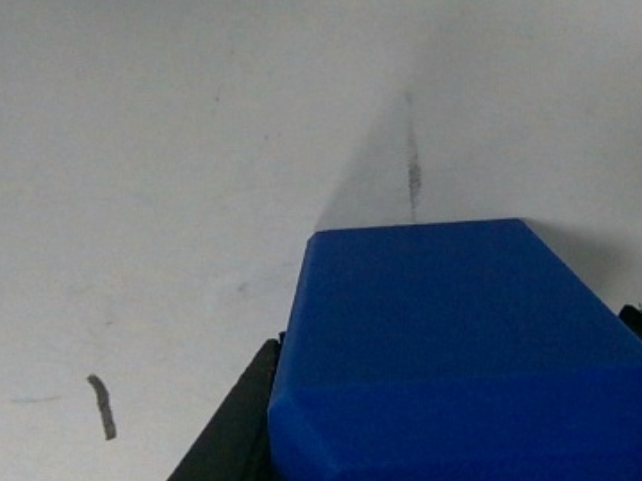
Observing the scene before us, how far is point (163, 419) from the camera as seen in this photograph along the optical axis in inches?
6.05

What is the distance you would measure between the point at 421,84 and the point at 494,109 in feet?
0.05

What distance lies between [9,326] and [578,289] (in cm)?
11.2

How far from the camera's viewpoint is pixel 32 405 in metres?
0.15

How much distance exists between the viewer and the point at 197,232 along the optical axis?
0.465 ft

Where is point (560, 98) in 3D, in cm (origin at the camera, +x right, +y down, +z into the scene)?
(4.6, -2.7, 13.3)

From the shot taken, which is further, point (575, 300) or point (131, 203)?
point (131, 203)

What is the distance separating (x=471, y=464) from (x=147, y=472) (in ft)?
0.35

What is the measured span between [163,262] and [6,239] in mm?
31

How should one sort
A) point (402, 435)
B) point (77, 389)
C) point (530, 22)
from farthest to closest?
point (77, 389) > point (530, 22) > point (402, 435)

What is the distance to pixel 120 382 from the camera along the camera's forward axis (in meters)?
0.15

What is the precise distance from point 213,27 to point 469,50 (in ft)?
0.16

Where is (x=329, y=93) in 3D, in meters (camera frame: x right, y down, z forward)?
(0.002, -0.028, 0.133)

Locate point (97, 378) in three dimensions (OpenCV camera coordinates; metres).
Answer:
(-0.046, 0.028, 0.151)

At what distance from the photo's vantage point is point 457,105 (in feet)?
0.44

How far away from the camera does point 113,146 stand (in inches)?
5.40

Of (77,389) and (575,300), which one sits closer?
(575,300)

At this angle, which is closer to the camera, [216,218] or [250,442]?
[250,442]

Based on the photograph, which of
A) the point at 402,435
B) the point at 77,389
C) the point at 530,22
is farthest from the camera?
the point at 77,389

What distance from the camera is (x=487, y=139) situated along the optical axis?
0.442 ft

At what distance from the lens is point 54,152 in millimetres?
138

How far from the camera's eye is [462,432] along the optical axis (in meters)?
0.07

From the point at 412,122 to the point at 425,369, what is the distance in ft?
0.23
